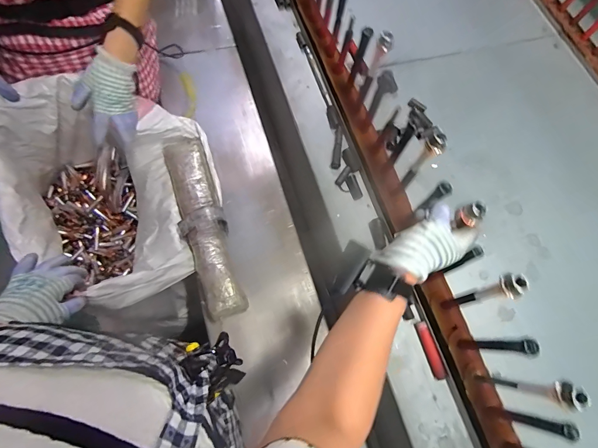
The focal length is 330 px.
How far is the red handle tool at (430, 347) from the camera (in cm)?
52.6
